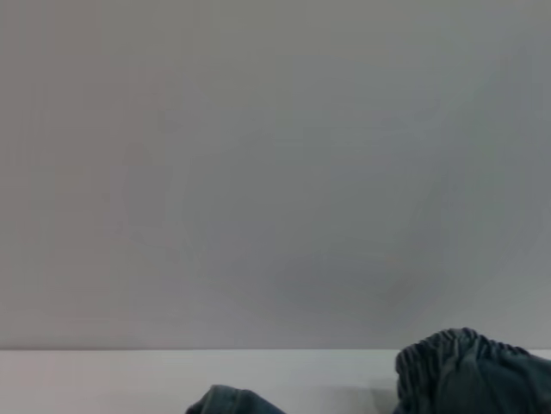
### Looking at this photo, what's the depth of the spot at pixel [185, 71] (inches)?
About 12.9 in from the camera.

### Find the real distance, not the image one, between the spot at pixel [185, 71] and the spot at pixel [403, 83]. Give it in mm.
Somewhere around 156 mm.

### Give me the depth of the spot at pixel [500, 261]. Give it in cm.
49.5 cm.

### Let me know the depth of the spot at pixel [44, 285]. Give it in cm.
The camera is 37.0 cm from the spot at pixel [44, 285].

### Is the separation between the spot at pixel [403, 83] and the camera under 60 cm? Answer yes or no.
yes

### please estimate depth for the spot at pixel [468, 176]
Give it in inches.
I'd estimate 17.2 in.

